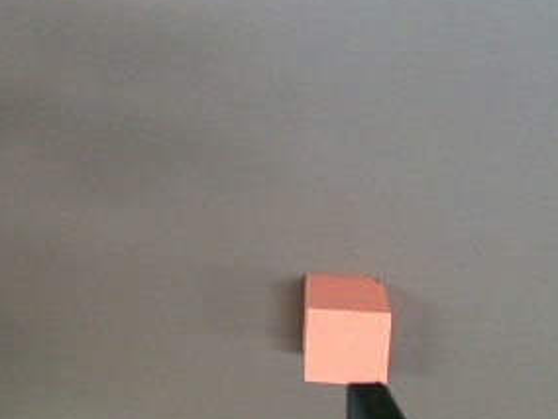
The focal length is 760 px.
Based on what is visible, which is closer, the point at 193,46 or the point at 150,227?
the point at 193,46

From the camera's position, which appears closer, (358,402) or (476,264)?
(358,402)

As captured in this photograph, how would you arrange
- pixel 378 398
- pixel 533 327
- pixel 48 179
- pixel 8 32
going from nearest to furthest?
pixel 378 398 → pixel 8 32 → pixel 48 179 → pixel 533 327

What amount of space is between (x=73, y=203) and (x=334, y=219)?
208 millimetres

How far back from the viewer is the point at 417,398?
2.173 ft

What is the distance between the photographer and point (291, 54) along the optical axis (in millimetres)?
564

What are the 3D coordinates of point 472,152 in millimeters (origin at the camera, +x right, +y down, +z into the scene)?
(142, -44, 591)

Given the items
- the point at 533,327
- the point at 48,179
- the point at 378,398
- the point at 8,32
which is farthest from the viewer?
the point at 533,327

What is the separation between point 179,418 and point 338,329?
7.22 inches

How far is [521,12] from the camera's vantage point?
55.6cm

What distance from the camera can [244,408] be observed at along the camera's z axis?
0.67m

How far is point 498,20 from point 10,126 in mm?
376

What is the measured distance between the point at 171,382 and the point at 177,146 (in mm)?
207

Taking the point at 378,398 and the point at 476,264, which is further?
the point at 476,264

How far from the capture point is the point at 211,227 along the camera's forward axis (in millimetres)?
610

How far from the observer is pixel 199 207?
60.5cm

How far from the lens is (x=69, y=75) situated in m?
0.57

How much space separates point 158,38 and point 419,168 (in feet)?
0.72

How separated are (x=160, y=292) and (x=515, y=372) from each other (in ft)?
0.95

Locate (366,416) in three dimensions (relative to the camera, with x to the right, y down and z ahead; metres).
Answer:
(0.015, 0.036, 0.143)

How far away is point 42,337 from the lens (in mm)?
643

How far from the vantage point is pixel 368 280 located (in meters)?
0.62

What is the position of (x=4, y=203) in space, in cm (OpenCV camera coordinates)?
(-22.4, -0.4, 60.2)
